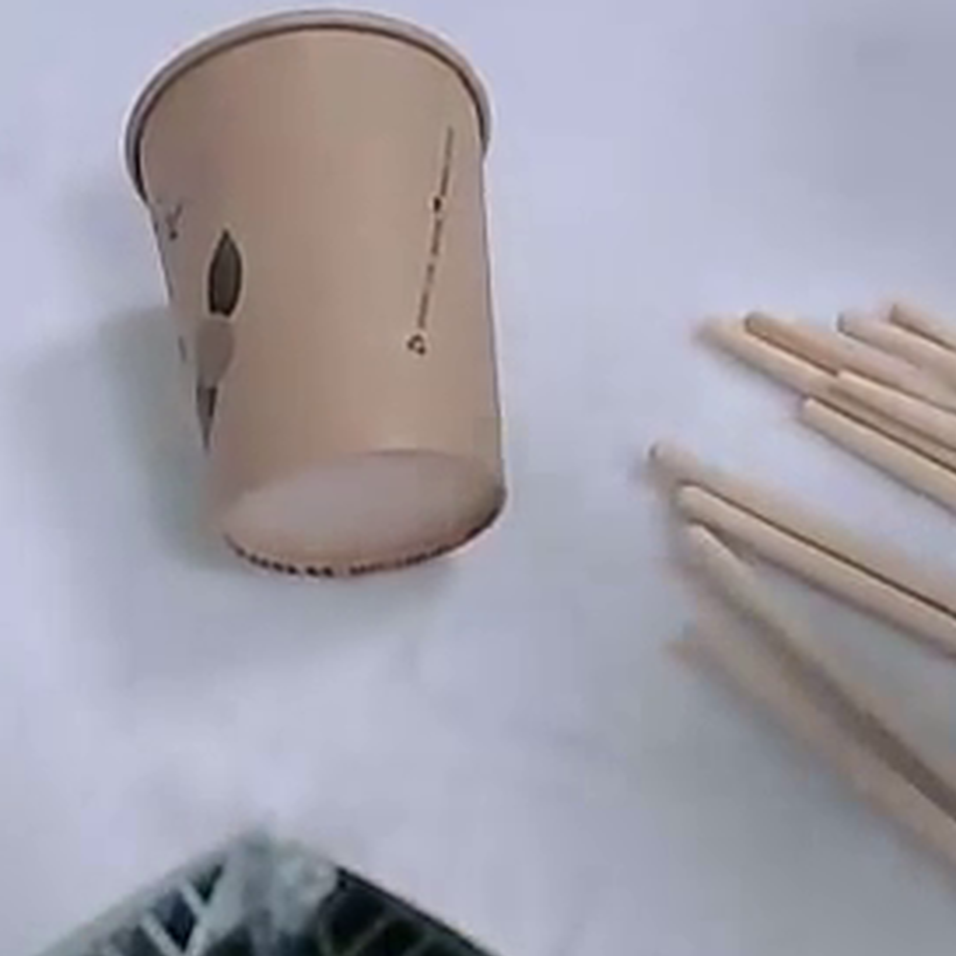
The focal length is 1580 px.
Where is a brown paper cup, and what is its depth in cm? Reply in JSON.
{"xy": [302, 148], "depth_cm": 27.4}
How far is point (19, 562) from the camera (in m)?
0.320
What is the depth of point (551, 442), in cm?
31.3
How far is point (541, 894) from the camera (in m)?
0.270
